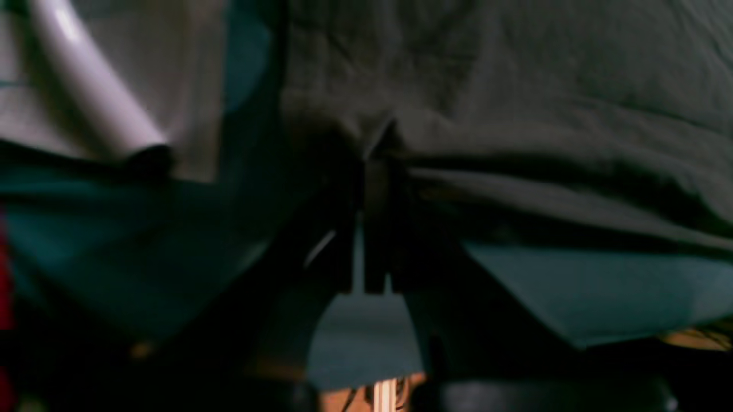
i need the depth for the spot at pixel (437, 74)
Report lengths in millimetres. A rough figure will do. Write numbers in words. one hundred fifty-four millimetres
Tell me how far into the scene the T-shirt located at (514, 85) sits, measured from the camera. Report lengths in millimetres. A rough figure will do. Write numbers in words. one hundred sixty-three millimetres
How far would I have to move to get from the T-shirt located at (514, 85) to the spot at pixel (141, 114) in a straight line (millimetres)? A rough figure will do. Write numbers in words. one hundred seventy-three millimetres
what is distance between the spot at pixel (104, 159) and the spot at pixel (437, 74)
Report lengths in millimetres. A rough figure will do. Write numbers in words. one hundred fifty-one millimetres
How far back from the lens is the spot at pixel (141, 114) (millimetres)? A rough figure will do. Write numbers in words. one hundred twenty-two millimetres
